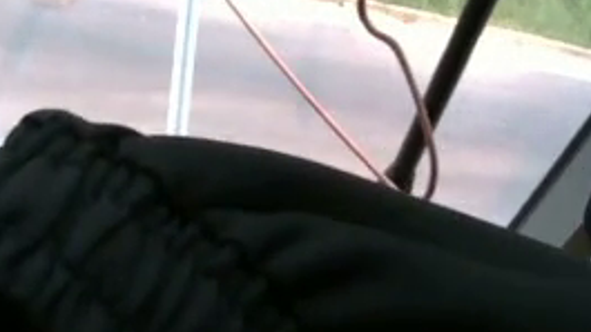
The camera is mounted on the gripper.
[INFO] camera depth of pixel (x=27, y=76) (feet): 4.6
[INFO] pixel (x=518, y=81) → pixel (x=27, y=76) length (feet): 3.0
[INFO] sensor-to-pixel (x=540, y=166) distance (feet): 4.7
[INFO] pixel (x=518, y=81) camera depth (feet): 4.2
[INFO] extra camera distance pixel (x=99, y=76) compared to pixel (x=531, y=10) (feet): 0.7
[INFO] camera-to-pixel (x=551, y=203) distance (feet): 4.4
